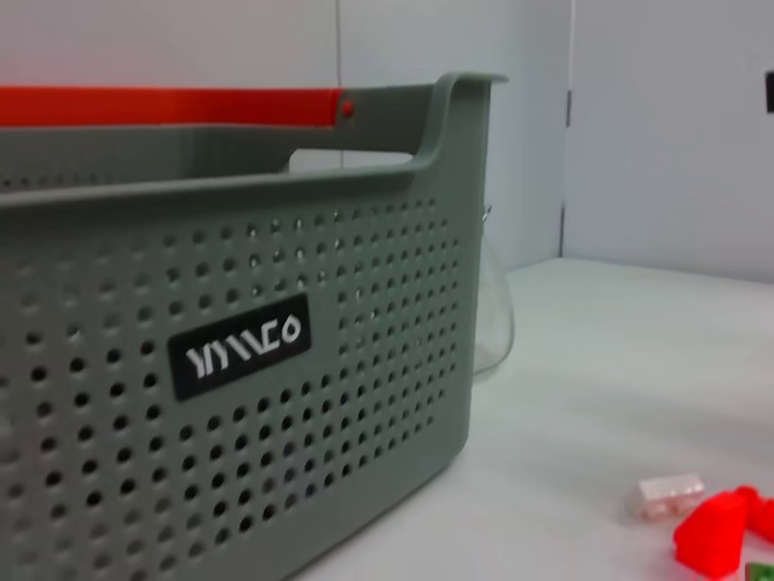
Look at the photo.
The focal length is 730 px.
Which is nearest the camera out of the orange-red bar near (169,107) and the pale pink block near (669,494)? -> the pale pink block
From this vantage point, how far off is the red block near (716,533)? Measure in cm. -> approximately 28.8 cm
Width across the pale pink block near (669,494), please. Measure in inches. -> approximately 0.7 in
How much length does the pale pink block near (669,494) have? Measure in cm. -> approximately 3.3 cm
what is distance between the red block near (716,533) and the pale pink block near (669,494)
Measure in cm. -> approximately 4.3 cm
